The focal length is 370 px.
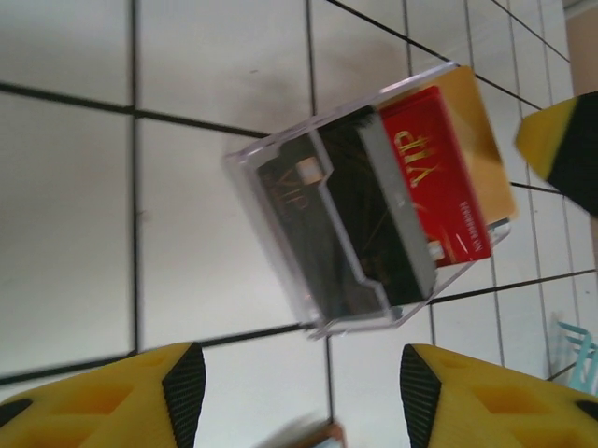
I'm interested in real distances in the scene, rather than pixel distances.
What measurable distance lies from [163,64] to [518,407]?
0.176 meters

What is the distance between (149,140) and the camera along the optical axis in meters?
0.157

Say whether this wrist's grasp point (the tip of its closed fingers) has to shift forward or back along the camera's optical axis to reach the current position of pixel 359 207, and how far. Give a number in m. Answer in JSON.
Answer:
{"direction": "forward", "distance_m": 0.069}

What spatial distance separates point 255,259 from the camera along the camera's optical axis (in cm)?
18.2

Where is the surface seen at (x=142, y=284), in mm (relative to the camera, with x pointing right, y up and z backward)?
(-63, -24, -150)

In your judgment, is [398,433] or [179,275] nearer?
[179,275]

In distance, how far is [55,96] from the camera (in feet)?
0.452

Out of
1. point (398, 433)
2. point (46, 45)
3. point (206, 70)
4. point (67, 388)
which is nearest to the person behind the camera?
point (67, 388)

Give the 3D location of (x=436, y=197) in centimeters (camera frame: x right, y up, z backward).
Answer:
(7.1, 1.5, -18.7)

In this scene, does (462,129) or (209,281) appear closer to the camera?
(209,281)

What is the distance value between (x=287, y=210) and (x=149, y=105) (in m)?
0.076

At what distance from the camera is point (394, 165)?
0.541ft

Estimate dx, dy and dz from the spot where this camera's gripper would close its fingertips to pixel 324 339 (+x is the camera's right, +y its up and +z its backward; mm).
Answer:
(14, -28, -110)

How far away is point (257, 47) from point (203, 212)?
0.317 ft

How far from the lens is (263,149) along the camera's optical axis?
0.565ft

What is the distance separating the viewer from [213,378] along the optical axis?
0.535 ft

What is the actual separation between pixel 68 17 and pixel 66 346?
12.6cm

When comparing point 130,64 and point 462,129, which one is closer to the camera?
point 130,64

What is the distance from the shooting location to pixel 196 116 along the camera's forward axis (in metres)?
0.171

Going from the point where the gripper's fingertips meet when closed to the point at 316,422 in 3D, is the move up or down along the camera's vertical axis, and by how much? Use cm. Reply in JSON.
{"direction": "down", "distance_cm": 6.9}

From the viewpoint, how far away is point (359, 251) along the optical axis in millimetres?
169

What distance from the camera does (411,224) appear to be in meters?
0.168

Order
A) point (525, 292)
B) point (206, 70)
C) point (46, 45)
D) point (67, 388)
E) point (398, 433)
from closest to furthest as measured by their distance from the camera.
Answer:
point (67, 388)
point (46, 45)
point (206, 70)
point (398, 433)
point (525, 292)

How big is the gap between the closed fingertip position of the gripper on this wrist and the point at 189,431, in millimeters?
31

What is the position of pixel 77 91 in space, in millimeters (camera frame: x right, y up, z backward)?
(-86, 53, -142)

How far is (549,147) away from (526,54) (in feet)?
1.201

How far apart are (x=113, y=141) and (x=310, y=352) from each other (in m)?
0.139
